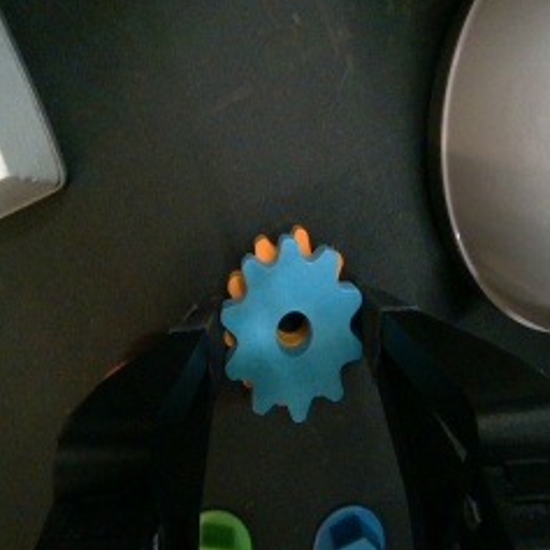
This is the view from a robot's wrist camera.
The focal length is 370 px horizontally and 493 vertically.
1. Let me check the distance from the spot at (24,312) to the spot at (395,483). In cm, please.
16.9 cm.
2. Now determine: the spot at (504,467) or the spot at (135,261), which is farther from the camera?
The spot at (135,261).
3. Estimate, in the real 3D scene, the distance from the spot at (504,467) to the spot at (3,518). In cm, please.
18.6 cm.
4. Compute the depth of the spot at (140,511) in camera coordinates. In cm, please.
7.0 cm.
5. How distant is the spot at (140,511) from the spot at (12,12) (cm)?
13.8 cm.
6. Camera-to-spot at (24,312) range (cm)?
14.4 cm.
